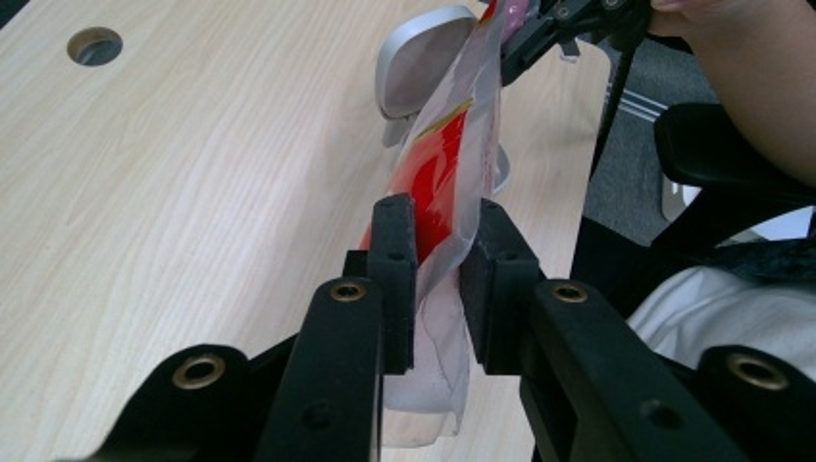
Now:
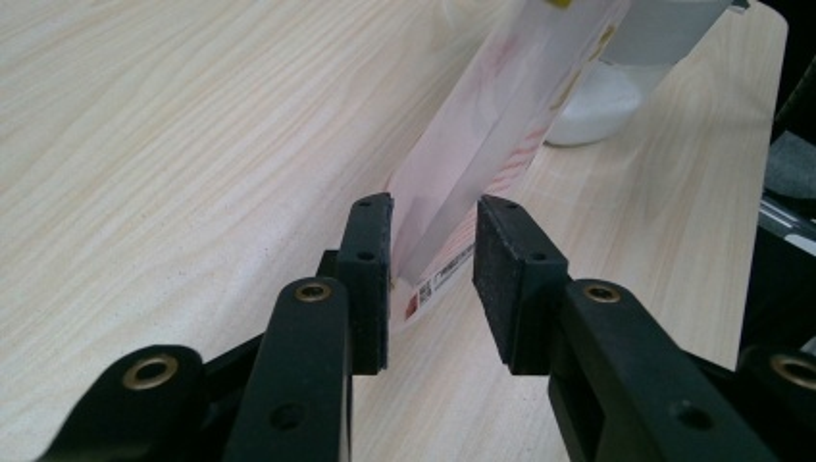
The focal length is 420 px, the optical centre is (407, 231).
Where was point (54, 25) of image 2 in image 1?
[49, 251]
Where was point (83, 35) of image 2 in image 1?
[73, 253]
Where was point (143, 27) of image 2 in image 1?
[112, 232]
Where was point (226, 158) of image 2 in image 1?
[206, 329]
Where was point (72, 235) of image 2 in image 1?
hidden
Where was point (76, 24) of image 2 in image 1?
[63, 244]
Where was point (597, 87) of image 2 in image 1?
hidden
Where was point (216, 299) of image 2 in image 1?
hidden
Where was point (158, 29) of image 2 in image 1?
[124, 230]
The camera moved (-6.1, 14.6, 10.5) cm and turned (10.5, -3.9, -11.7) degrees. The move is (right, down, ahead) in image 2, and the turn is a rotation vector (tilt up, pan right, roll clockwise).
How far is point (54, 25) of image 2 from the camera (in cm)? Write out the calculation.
Same point in image 1: (49, 251)
Lens distortion: small
With the camera's turn undone = (49, 251) rotated by (-10.5, 3.9, 11.7) degrees = (88, 258)
Shift in y = 258 - 25 = 233 px
Pixels from centre = 258 - 231 = 27 px
Depth = (focal length × move down - pixels from centre × move ahead) / shift = (420 × 14.6 - 27 × 10.5) / 233 = (6132 - 283.5) / 233 = 5848.5 / 233 = 25.1 cm
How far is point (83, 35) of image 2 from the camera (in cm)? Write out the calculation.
Same point in image 1: (73, 253)
Lens distortion: small
With the camera's turn undone = (73, 253) rotated by (-10.5, 3.9, 11.7) degrees = (108, 264)
Shift in y = 264 - 35 = 229 px
Pixels from centre = 264 - 231 = 33 px
Depth = (focal length × move down - pixels from centre × move ahead) / shift = (420 × 14.6 - 33 × 10.5) / 229 = (6132 - 346.5) / 229 = 5785.5 / 229 = 25.3 cm
